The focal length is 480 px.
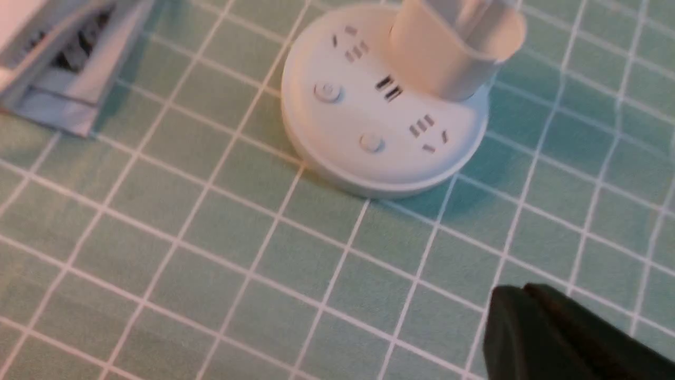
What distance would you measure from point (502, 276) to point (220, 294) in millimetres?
179

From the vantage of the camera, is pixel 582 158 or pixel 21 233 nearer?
pixel 21 233

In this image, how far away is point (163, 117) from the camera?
0.307 meters

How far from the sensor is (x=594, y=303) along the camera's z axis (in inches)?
12.51

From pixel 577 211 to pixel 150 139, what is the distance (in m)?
0.289

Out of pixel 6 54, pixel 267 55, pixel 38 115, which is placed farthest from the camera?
pixel 267 55

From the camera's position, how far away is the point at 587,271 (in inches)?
12.69

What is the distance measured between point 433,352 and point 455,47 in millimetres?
181

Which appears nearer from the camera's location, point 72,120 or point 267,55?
point 72,120

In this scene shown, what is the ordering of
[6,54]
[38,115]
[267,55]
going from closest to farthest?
1. [6,54]
2. [38,115]
3. [267,55]

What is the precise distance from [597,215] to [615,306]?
0.062 metres

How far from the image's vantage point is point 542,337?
94 mm

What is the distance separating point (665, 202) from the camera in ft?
1.125

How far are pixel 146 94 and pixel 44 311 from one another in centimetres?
14.3

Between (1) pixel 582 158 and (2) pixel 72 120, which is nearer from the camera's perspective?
(2) pixel 72 120

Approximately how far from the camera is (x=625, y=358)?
86 mm

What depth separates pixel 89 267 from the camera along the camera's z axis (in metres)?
0.278

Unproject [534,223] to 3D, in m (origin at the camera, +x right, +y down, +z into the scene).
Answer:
(0.134, 0.020, 0.325)

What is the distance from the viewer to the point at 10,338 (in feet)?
0.865

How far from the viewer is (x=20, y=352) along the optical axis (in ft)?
0.862

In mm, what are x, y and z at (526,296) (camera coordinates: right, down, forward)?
(44, 24, 112)

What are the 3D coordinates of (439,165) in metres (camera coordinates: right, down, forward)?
(0.063, -0.018, 0.294)

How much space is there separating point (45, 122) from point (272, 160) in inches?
5.42
